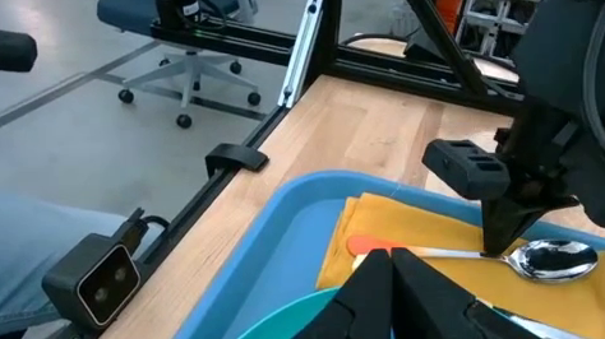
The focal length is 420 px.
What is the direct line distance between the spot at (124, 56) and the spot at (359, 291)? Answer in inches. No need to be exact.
109 in

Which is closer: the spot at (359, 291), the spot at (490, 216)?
The spot at (359, 291)

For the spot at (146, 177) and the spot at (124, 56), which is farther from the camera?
The spot at (124, 56)

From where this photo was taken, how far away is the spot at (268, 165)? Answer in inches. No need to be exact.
17 in

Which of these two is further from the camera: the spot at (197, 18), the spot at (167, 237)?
The spot at (197, 18)

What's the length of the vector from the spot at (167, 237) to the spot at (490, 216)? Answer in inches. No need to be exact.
11 in

